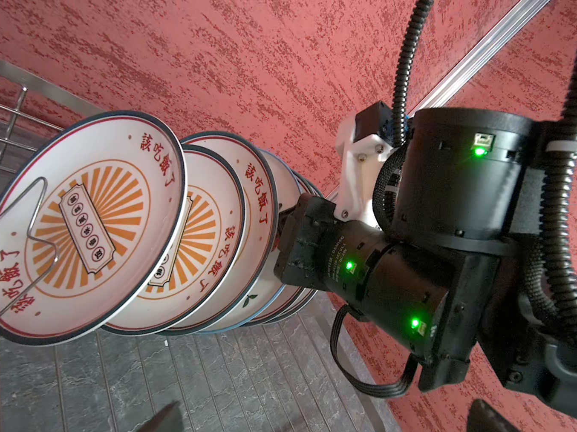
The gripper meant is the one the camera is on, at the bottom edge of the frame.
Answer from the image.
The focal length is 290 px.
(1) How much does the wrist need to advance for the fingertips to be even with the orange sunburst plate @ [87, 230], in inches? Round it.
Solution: 6 in along the approach axis.
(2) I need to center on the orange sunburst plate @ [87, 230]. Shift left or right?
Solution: Left, no doubt.
